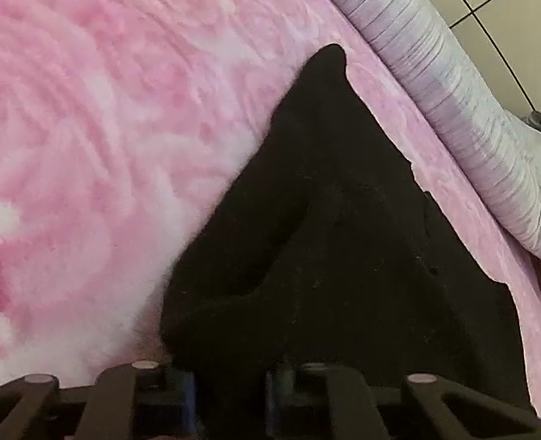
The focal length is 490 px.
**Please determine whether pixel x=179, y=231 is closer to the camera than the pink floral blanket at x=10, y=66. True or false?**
false

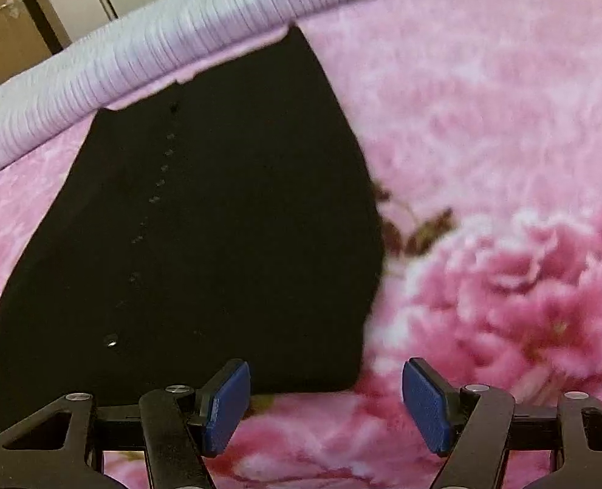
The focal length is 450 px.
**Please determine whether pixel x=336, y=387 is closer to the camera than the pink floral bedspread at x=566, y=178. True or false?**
true

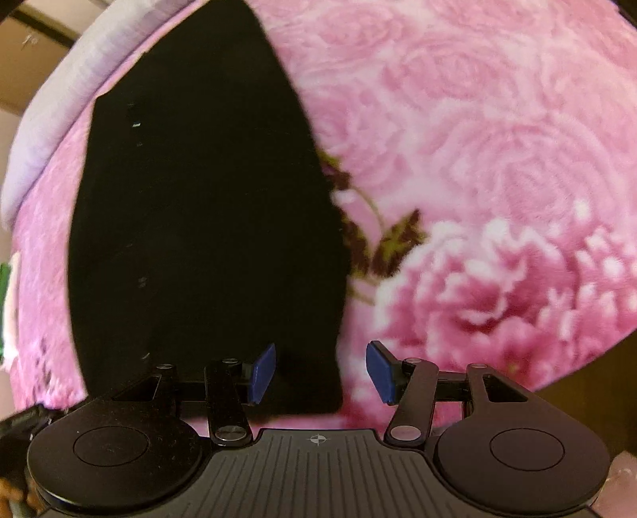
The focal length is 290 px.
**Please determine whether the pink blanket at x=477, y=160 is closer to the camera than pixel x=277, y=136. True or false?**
true

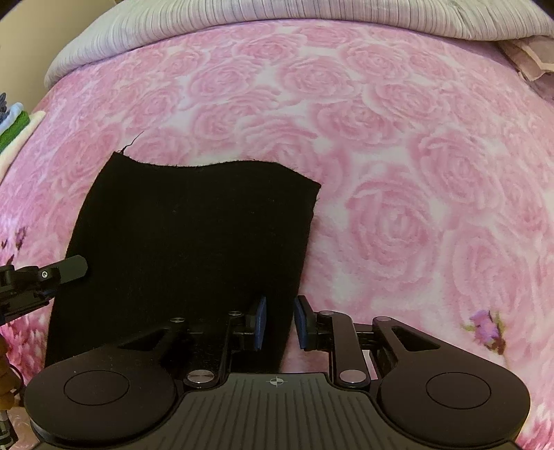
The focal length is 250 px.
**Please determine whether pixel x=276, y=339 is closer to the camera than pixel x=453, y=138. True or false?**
true

